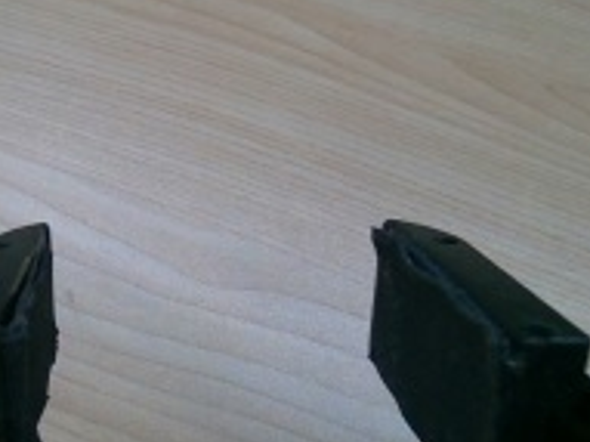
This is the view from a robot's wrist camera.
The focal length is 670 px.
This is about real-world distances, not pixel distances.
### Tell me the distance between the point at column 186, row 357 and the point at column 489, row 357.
~0.121 m

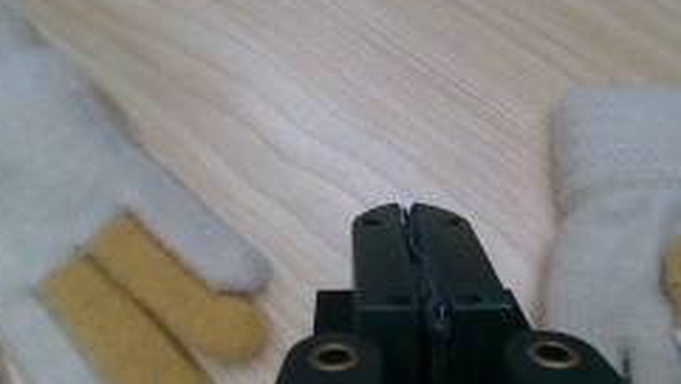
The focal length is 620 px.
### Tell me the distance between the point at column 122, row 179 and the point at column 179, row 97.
~0.056 m

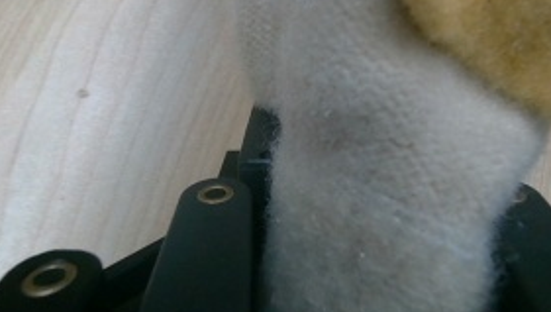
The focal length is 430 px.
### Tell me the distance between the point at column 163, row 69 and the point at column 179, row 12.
~0.028 m

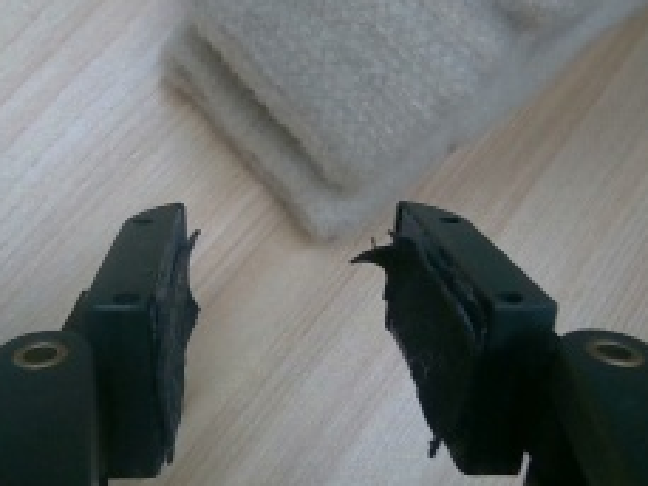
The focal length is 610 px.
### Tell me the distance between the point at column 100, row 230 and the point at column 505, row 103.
~0.127 m

